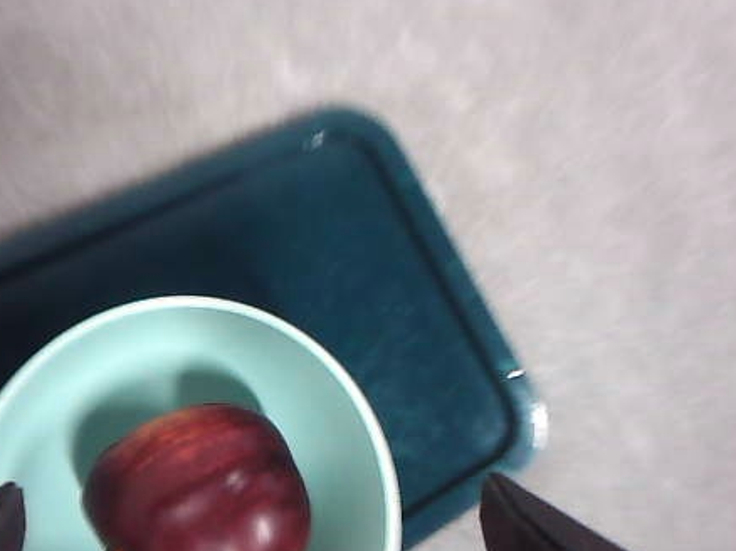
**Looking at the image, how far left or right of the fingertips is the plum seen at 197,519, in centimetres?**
1.7 cm to the left

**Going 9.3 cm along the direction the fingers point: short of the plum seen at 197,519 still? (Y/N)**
N

